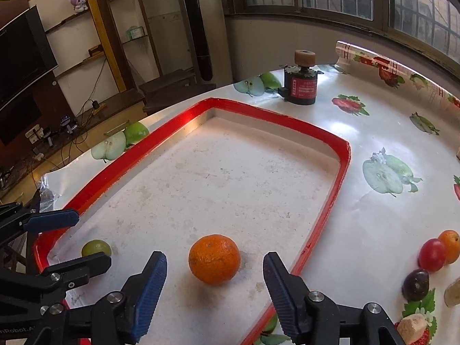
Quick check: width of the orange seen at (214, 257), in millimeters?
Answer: approx. 35 mm
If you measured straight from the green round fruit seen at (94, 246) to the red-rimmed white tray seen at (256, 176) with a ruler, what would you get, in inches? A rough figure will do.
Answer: approx. 7 in
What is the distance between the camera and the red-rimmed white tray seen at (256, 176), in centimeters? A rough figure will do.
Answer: approx. 21 cm
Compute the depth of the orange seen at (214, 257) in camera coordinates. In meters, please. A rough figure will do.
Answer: approx. 0.13 m
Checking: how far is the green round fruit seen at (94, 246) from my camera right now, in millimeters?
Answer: approx. 156 mm
